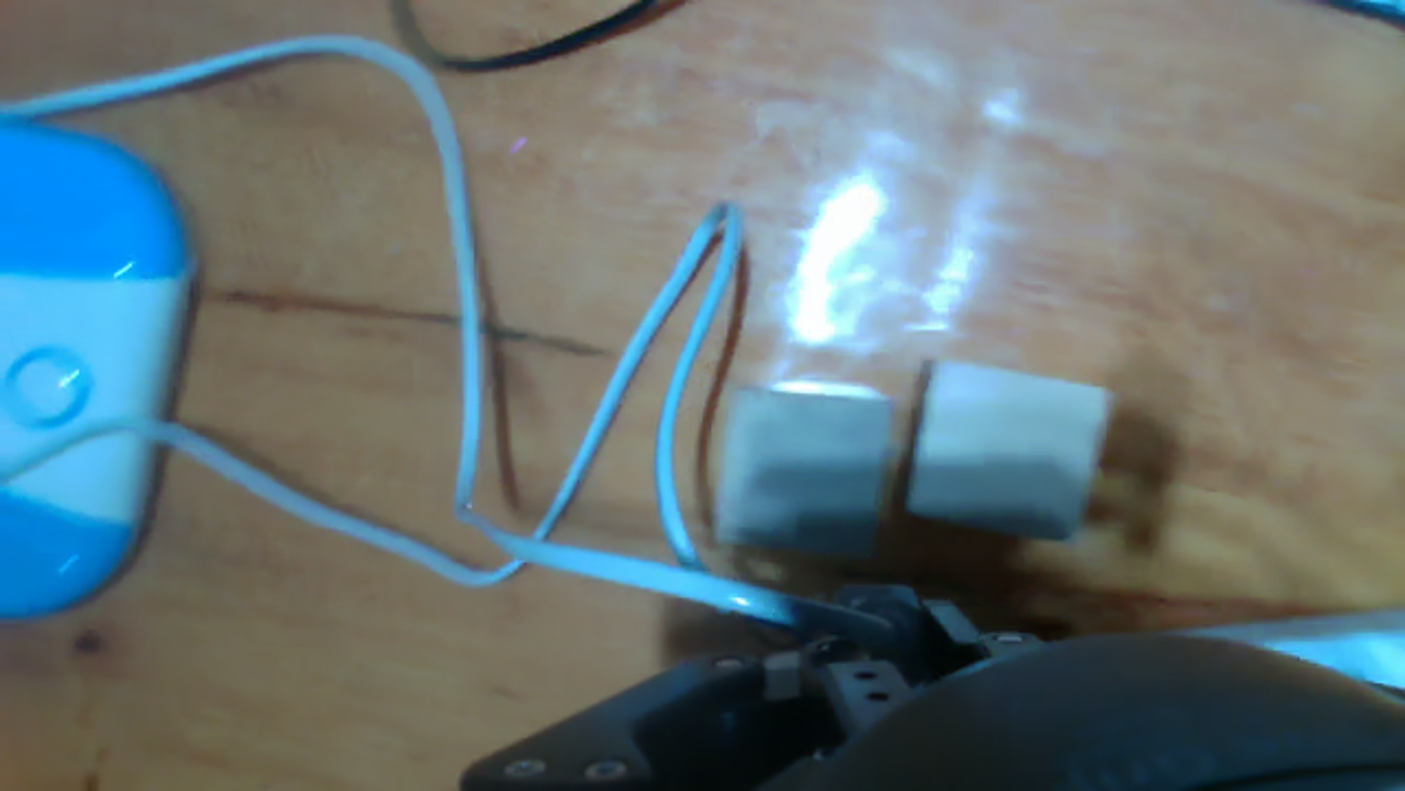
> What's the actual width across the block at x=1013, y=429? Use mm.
about 52 mm
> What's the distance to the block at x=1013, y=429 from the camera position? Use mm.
about 296 mm
